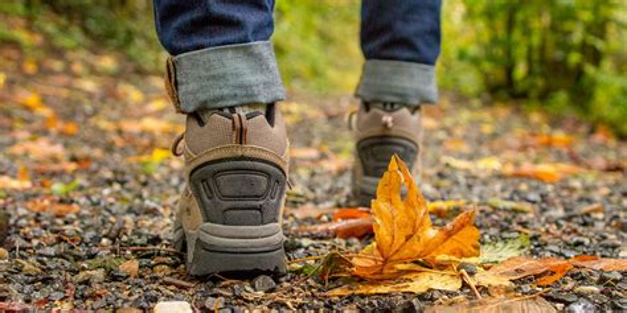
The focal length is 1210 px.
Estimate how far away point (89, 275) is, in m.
1.033
